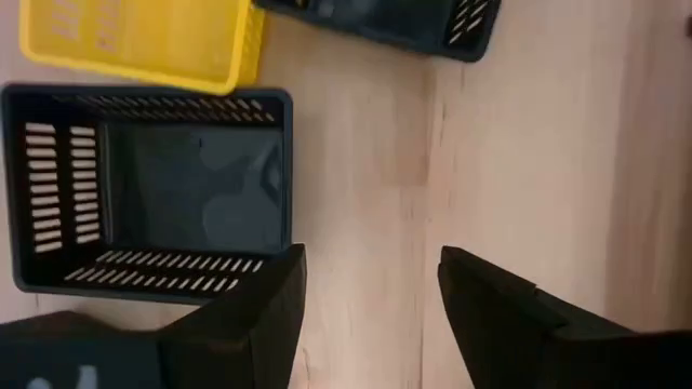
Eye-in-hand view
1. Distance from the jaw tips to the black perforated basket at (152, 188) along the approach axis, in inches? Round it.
5
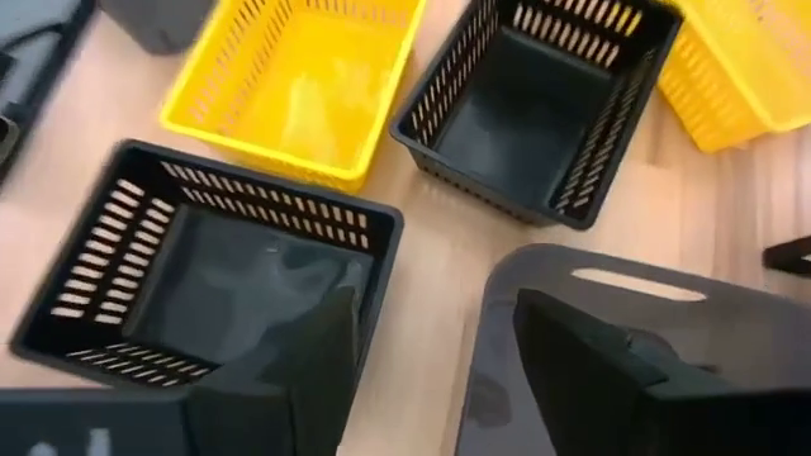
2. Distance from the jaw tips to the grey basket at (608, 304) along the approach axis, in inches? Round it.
5
